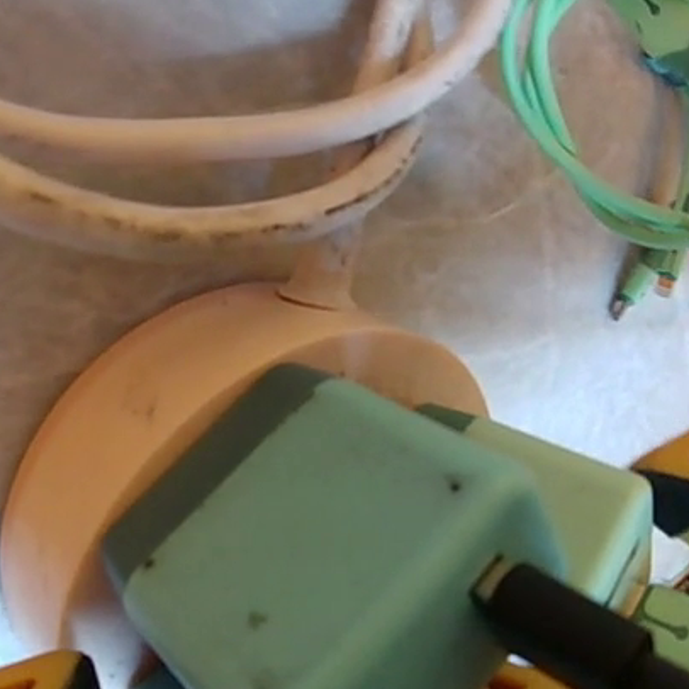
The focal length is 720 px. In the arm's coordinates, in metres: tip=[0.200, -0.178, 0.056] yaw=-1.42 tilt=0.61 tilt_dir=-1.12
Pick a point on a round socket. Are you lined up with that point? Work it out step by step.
Round socket: pixel (121, 452)
Where the gripper would land if lowered vertically: (112, 511)
Error right in the image ≈ -0.008 m
Error up in the image ≈ 0.026 m
Image right, in the arm's axes = (cos(yaw), sin(yaw)) = (cos(-1.42), sin(-1.42)) = (0.150, -0.989)
Image up, in the arm's axes = (-sin(yaw), cos(yaw)) = (0.989, 0.150)
Move = error right × image right + error up × image up = -0.008 × (0.150, -0.989) + 0.026 × (0.989, 0.150) = (0.025, 0.012) m
Goal = tip + move = (0.200, -0.178) + (0.025, 0.012) = (0.225, -0.166) m
Distance to move = √(0.025² + 0.012²) = 0.028 m
Lined up (within 0.02 m)? 0.028 ≥ 0.02, so no
